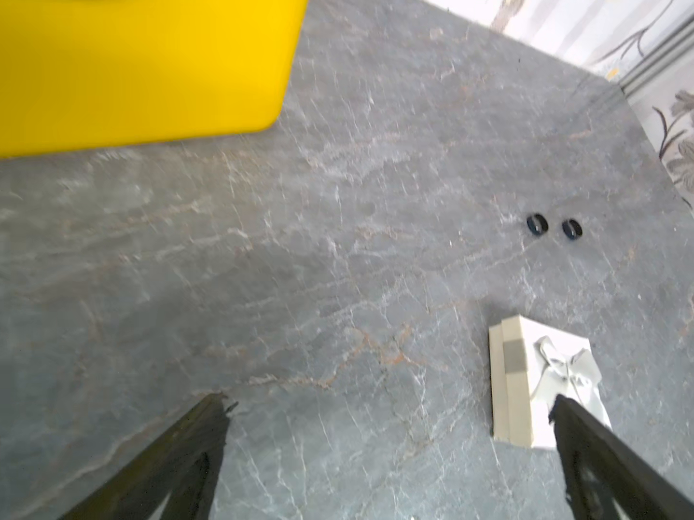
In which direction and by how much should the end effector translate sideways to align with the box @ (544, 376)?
right 101mm
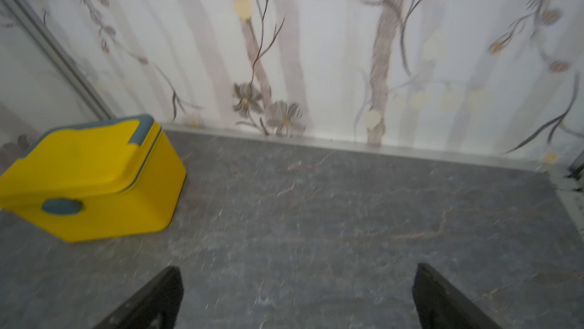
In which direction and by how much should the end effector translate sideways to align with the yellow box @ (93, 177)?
left 301mm
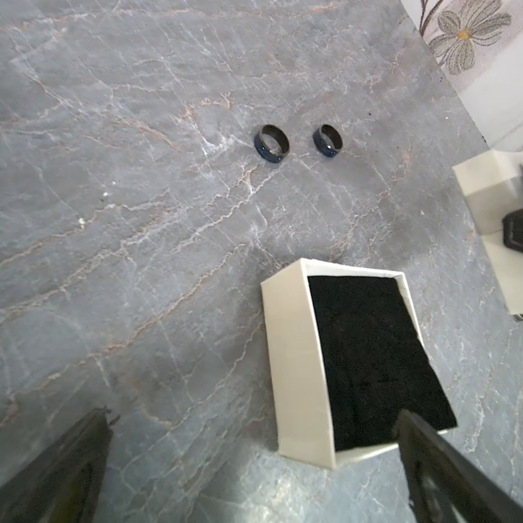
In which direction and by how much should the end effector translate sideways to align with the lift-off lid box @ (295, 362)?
right 19mm
